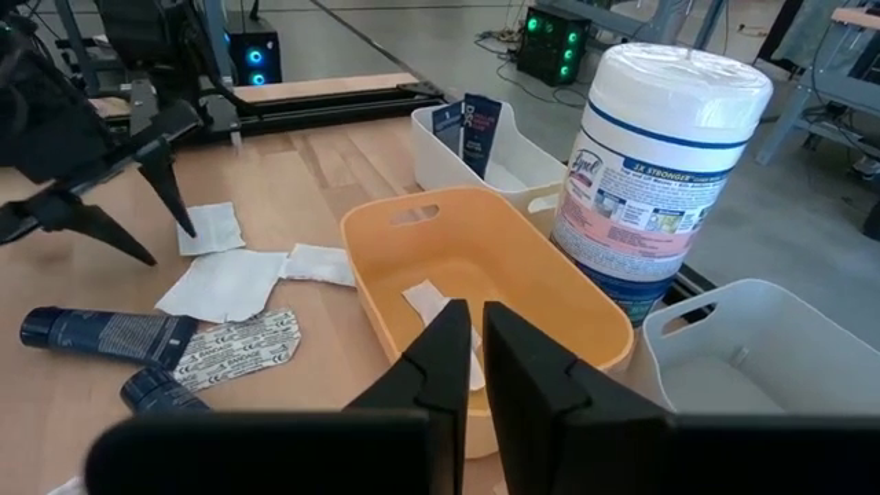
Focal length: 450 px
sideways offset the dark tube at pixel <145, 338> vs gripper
left: 22.4 centimetres

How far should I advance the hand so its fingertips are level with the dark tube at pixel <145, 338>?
18.1 centimetres

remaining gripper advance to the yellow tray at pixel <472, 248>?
29.4 centimetres

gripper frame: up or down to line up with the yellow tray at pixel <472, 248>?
down

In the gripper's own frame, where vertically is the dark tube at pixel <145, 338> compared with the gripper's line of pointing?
down: 12.2 centimetres

